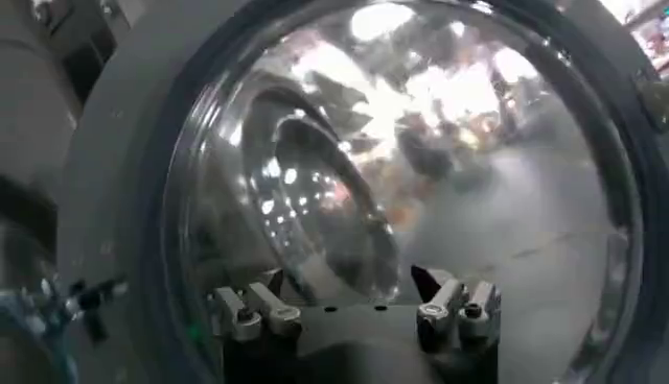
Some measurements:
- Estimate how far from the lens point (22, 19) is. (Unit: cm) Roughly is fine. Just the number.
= 33
